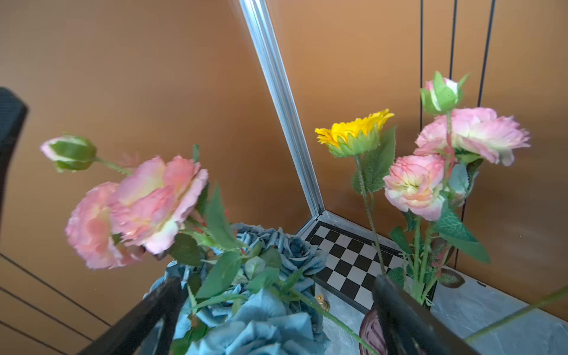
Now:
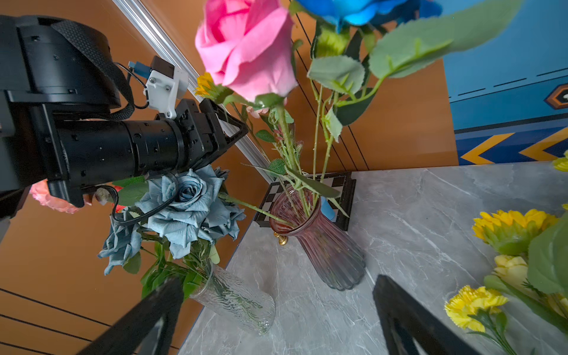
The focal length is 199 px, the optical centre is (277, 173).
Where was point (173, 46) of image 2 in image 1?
[272, 33]
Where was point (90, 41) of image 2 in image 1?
moved
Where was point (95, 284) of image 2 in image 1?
[107, 277]
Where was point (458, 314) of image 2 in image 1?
out of view
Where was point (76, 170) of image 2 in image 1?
moved
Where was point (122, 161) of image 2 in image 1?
moved
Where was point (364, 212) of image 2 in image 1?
hidden
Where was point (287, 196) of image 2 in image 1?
hidden
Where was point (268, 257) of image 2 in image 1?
hidden
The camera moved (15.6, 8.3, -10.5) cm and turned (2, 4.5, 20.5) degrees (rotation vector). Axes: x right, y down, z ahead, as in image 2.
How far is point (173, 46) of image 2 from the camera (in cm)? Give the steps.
Match in image 1: (272, 33)
Lens distortion: small, but non-square pixels can throw off triangulation
Depth ≈ 60.4 cm
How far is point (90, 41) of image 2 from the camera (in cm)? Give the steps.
Match in image 1: it moved, so can't triangulate
Depth ≈ 15.8 cm
